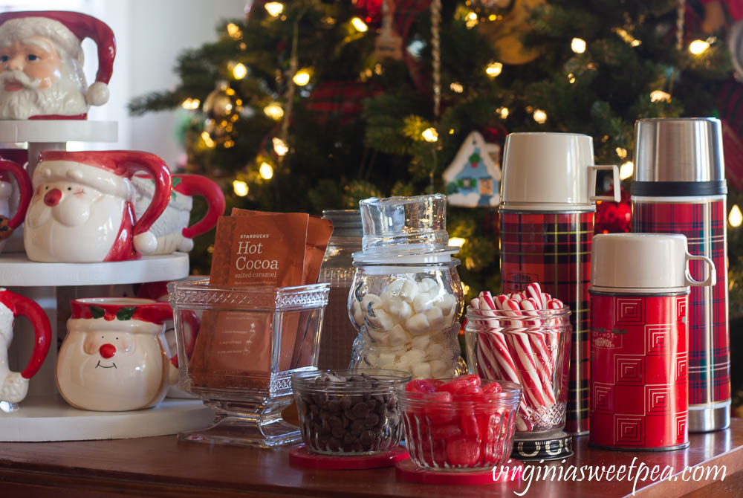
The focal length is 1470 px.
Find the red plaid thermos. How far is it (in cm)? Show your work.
Position in the image: (701, 218)
Edges: (672, 120), (718, 427)
Span in the image = sqrt((718 - 672)^2 + (427 - 120)^2) = 310 px
True span ≈ 26.7 cm
Depth = focal length * true span / span in the image = 1470 * 26.7 / 310 = 126.6 cm
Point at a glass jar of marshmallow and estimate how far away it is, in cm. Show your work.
Position in the image: (406, 289)
Edges: (400, 197), (412, 375)
Span in the image = sqrt((412 - 400)^2 + (375 - 197)^2) = 178 px
True span ≈ 14.9 cm
Depth = focal length * true span / span in the image = 1470 * 14.9 / 178 = 123.1 cm
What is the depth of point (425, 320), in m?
1.200
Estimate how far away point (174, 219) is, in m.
1.461
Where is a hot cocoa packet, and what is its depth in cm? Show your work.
Position in the image: (251, 269)
Edges: (220, 386), (273, 214)
Span in the image = sqrt((273 - 220)^2 + (386 - 214)^2) = 180 px
True span ≈ 15.2 cm
Depth = focal length * true span / span in the image = 1470 * 15.2 / 180 = 124.1 cm
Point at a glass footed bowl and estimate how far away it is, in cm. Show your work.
Position in the image: (245, 355)
Edges: (239, 443), (251, 288)
Span in the image = sqrt((251 - 239)^2 + (443 - 288)^2) = 155 px
True span ≈ 12.9 cm
Depth = focal length * true span / span in the image = 1470 * 12.9 / 155 = 122.3 cm
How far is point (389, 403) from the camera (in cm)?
115.6
